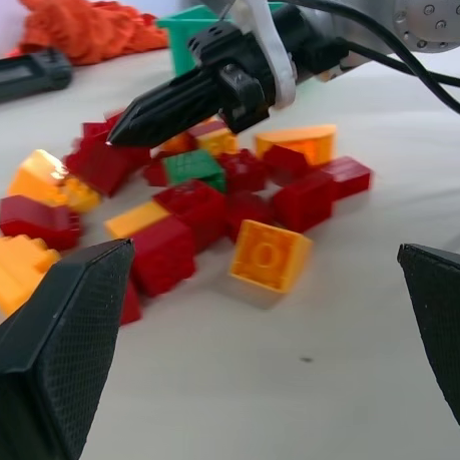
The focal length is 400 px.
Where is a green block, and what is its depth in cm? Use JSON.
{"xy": [193, 164], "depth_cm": 26.4}
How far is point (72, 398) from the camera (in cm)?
6.7
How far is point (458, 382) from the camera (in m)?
0.08
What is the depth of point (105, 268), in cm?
8.3
